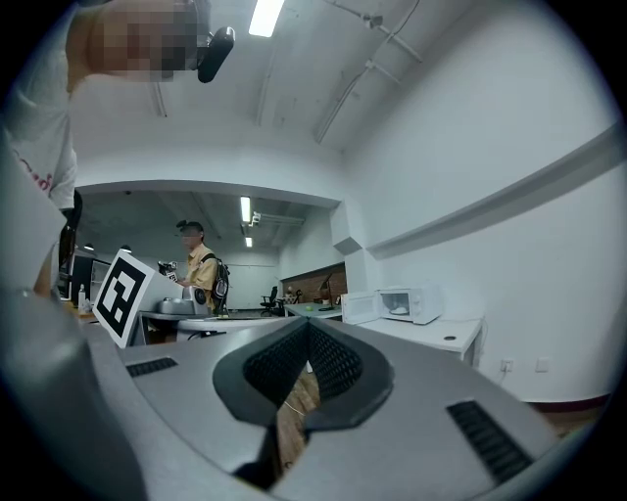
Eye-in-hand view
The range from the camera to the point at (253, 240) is 5.754 metres.
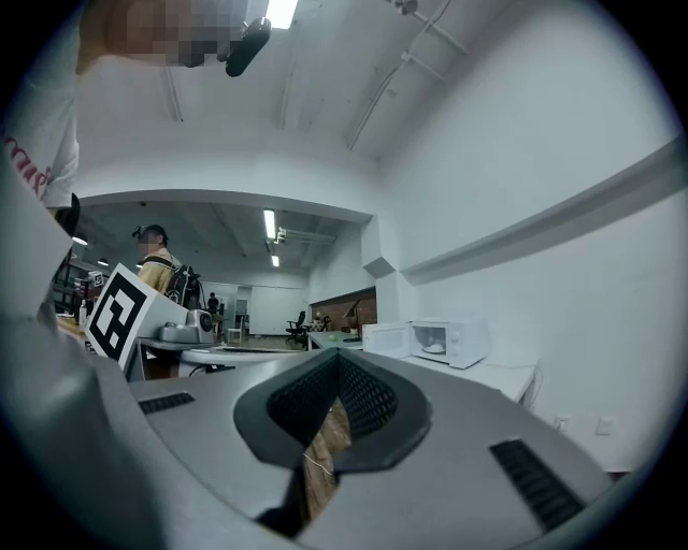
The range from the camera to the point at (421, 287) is 1.434 metres.
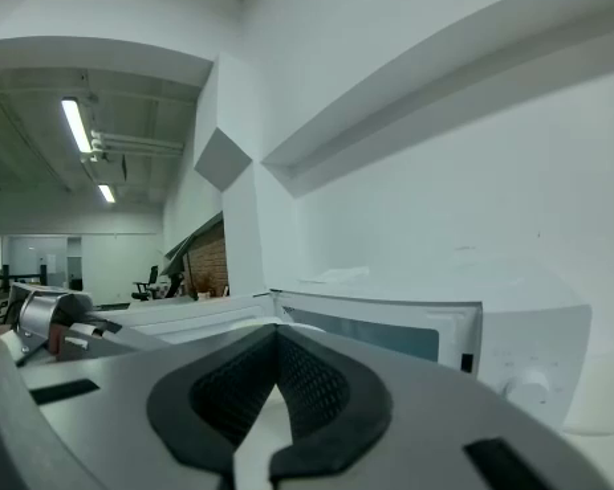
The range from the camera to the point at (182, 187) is 2.400 metres.
